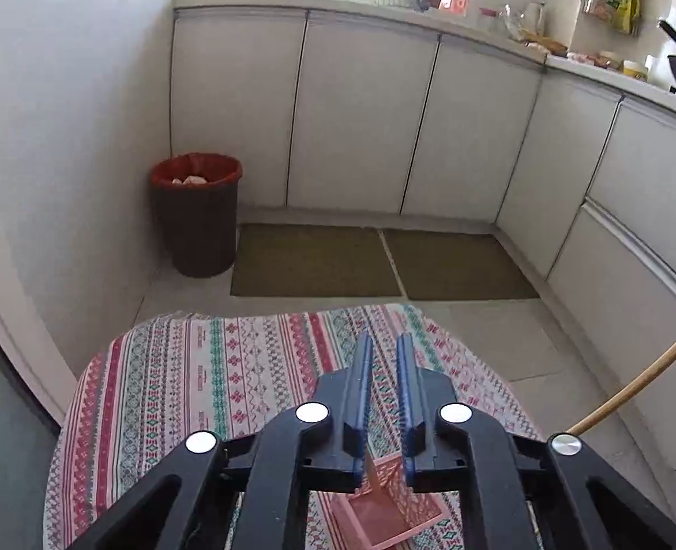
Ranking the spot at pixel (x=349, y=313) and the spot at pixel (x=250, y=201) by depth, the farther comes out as the spot at pixel (x=250, y=201).
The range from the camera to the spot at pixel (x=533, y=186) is 1040 mm.
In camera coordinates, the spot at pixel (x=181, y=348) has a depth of 468 mm.
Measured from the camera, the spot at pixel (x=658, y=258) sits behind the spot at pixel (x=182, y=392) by 148 mm.
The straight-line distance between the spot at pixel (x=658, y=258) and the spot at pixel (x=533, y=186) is 551 mm.
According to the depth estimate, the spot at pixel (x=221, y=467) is 68 mm from the camera.
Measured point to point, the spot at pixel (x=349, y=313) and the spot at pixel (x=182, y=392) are 275 mm apart.
